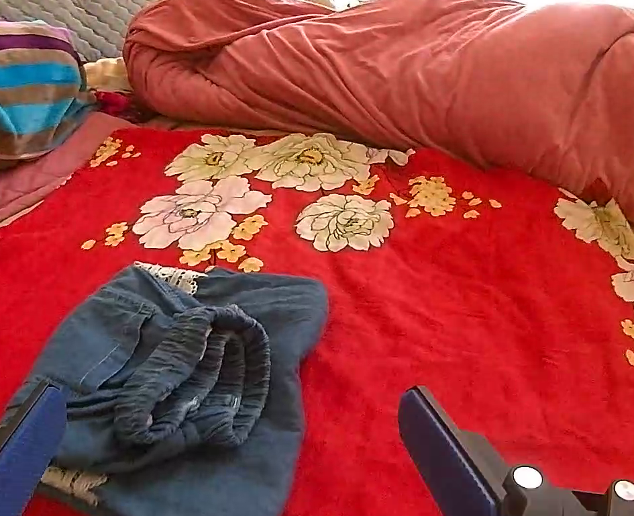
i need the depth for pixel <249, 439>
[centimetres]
22.7cm

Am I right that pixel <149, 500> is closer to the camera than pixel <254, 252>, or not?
yes

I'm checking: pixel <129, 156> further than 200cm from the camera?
no

